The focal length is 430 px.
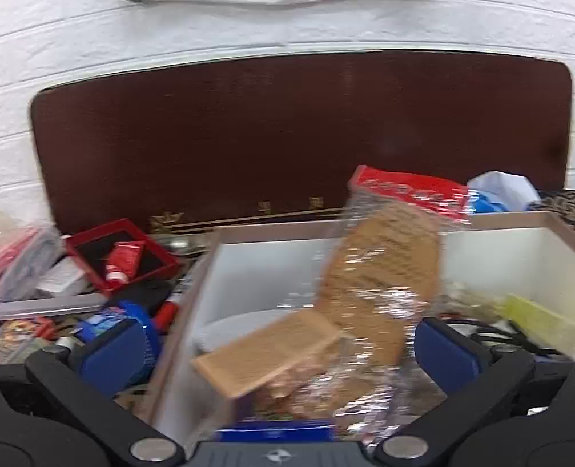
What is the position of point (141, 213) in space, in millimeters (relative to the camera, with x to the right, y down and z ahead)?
(-200, -27, 567)

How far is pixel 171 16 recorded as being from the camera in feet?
1.59

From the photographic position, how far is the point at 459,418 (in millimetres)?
64

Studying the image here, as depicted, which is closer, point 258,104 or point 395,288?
point 395,288

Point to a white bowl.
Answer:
[234,325]

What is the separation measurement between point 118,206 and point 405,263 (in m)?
0.42

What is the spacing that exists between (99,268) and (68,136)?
0.19 meters

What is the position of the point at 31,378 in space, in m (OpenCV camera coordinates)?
(-0.054, 0.031, 0.076)

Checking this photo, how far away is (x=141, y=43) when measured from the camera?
492 millimetres

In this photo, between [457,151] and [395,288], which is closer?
[395,288]

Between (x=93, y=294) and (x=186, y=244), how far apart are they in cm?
13.9

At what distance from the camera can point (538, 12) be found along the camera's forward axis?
0.54 metres

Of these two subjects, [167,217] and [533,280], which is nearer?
[533,280]

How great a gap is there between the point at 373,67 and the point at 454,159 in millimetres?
181

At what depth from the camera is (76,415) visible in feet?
0.21

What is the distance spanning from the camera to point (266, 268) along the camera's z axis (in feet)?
1.14

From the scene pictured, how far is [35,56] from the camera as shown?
0.47m

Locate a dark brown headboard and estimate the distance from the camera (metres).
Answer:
[304,131], 0.548 metres

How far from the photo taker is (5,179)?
1.730 feet
